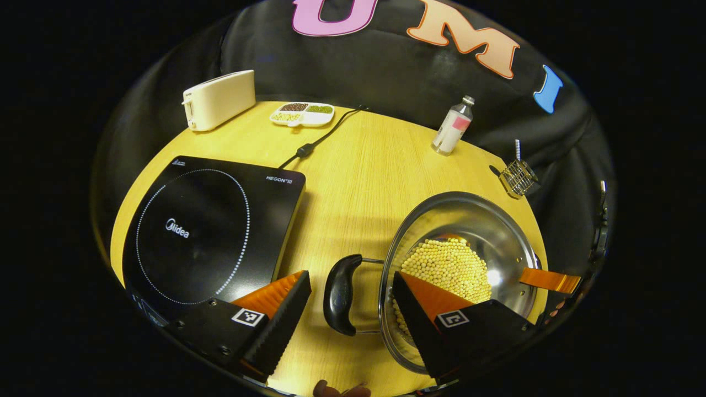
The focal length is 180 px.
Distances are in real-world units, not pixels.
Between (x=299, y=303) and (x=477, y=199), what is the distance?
0.247 m

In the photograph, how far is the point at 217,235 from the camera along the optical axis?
0.438 ft

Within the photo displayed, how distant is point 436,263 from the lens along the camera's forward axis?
201 millimetres

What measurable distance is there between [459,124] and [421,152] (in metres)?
0.128

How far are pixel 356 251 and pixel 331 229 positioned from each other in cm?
4.5

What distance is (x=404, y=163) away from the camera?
34.1cm

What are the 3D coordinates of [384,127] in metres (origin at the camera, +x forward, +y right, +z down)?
(0.437, 0.086, -0.230)

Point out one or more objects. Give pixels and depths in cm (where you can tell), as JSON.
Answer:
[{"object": "wire utensil holder", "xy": [518, 177]}, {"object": "toaster", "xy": [219, 99]}, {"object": "divided snack dish", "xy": [303, 114], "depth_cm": 38.8}, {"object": "bottle", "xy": [452, 125], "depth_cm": 33.3}, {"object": "induction cooktop", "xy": [209, 226], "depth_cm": 13.6}]

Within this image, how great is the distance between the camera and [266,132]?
344 millimetres

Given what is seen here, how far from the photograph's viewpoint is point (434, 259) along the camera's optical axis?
0.203 meters

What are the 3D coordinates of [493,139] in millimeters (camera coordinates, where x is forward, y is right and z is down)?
(471, 538, -269)

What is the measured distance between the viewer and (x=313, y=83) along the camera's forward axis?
1.452ft

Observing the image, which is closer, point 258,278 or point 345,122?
point 258,278

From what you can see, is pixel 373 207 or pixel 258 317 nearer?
pixel 258 317

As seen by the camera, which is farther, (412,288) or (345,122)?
(345,122)

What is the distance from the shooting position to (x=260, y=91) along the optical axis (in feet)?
1.536

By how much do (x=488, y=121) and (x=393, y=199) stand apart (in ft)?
1.726

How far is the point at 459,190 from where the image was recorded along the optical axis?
0.320 m
